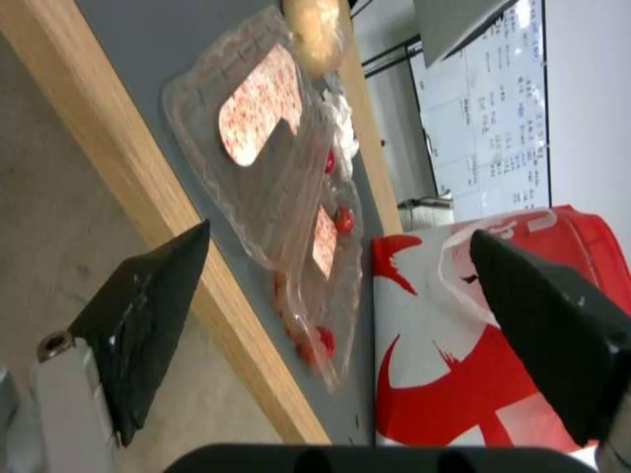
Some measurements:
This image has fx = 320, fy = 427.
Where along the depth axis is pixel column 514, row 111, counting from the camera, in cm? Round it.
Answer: 262 cm.
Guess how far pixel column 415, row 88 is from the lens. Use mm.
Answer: 2747 mm.
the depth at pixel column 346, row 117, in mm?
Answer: 394 mm.
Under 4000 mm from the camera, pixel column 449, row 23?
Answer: Yep.
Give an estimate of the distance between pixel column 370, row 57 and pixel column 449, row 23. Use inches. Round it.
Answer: 52 in.
